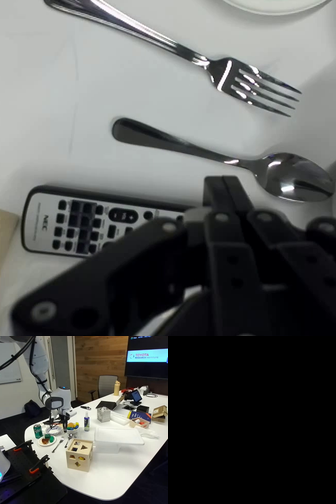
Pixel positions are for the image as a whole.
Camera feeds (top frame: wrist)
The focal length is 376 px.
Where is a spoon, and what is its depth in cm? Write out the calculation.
Location: (174, 143)
Endpoints: (117, 119), (333, 191)
Size in pixels = sqrt((333 - 117)^2 + (191 - 119)^2) = 228 px
True size ≈ 17.6 cm
Distance from the camera = focal length * true size / size in pixels = 376 * 17.6 / 228 = 29.0 cm
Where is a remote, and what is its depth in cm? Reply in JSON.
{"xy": [61, 225], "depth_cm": 26.1}
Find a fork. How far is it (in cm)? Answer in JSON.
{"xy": [148, 34], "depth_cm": 25.5}
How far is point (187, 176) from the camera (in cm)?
29.0
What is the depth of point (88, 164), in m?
0.277
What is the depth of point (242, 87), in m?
0.270
